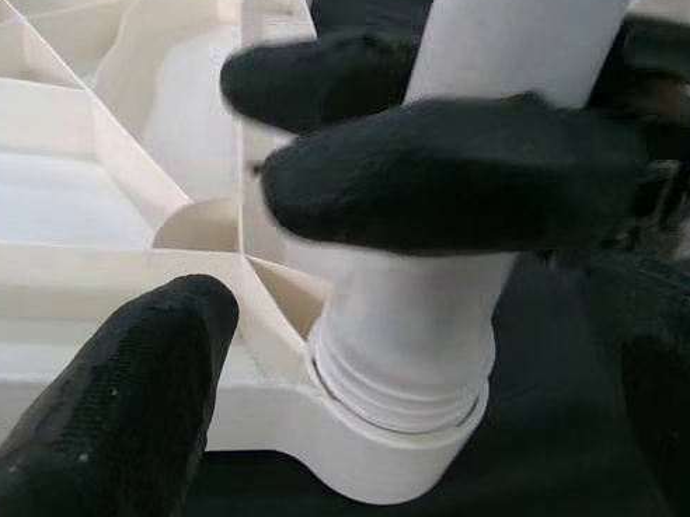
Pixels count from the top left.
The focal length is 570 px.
The camera is separated from point (379, 335) by 6.3 inches.
The estimated depth of point (585, 87) from the camera is 4.2 inches.
The camera is separated from point (326, 51) by 5.3 inches.
The depth of point (264, 51) is 5.4 inches.
